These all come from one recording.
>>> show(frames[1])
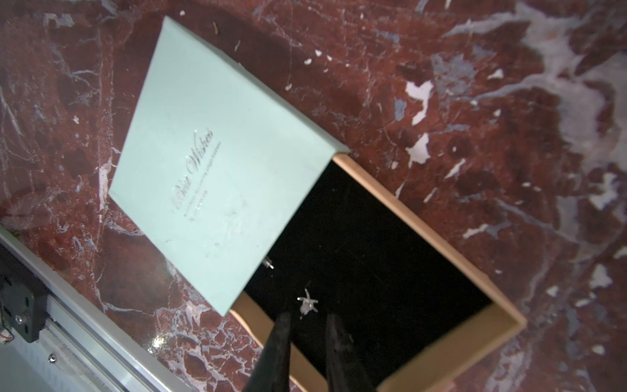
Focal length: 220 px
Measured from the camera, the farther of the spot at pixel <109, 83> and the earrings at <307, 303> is the spot at pixel <109, 83>.
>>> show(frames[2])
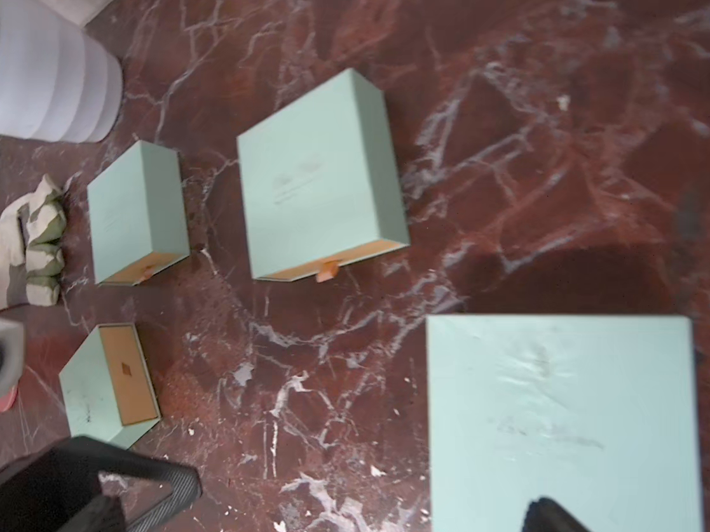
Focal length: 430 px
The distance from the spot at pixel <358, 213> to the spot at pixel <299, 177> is 47 millimetres.
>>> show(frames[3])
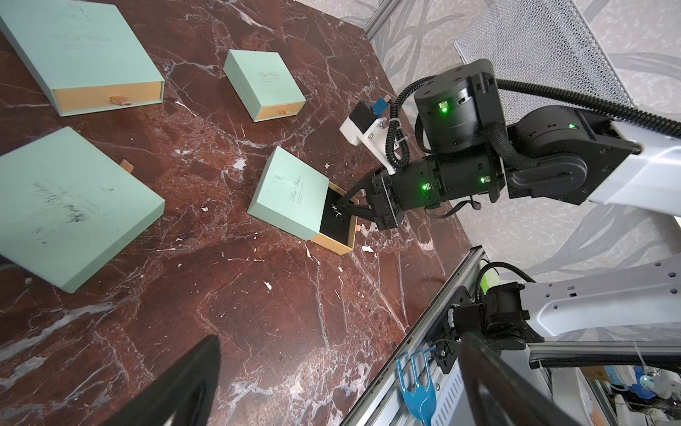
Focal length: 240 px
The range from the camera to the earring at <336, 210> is 379 millimetres.
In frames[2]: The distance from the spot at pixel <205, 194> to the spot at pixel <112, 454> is 197 millimetres.
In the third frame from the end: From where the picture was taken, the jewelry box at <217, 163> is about 94 millimetres away.
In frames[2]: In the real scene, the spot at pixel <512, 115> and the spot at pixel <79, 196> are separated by 470 millimetres, point to point.
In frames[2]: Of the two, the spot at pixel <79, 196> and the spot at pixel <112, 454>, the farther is the spot at pixel <79, 196>.
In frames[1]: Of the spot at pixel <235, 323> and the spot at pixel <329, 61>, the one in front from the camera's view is the spot at pixel <329, 61>.
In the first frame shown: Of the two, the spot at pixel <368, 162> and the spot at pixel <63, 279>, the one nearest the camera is the spot at pixel <368, 162>.
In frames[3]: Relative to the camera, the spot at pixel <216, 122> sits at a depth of 329 millimetres.
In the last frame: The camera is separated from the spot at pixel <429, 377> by 388 millimetres.
